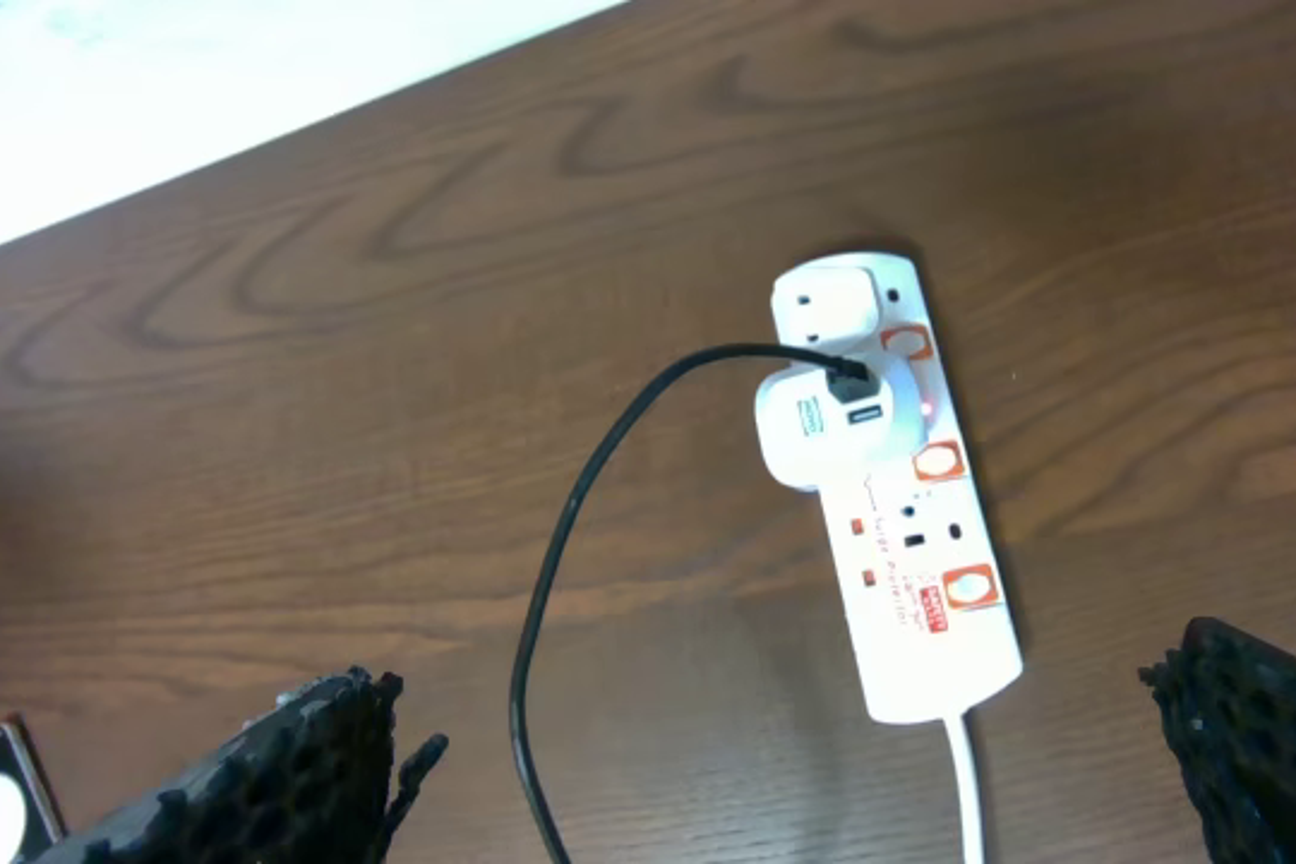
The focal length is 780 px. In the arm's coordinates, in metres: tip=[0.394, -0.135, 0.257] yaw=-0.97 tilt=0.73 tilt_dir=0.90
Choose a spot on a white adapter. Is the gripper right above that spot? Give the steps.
White adapter: at (860, 440)
Spot straight below the gripper: (901, 659)
Offset right in the image ≈ -0.009 m
Offset up in the image ≈ 0.085 m
Image right, in the arm's axes = (cos(yaw), sin(yaw)) = (cos(-0.97), sin(-0.97)) = (0.565, -0.825)
Image up, in the arm's axes = (-sin(yaw), cos(yaw)) = (0.825, 0.565)
Move = offset right × image right + offset up × image up = -0.009 × (0.565, -0.825) + 0.085 × (0.825, 0.565) = (0.065, 0.055) m
Target = tip + move = (0.394, -0.135) + (0.065, 0.055) = (0.459, -0.080) m
Distance to move = √(0.065² + 0.055²) = 0.085 m
Lined up (within 0.02 m)? 0.085 ≥ 0.02, so no
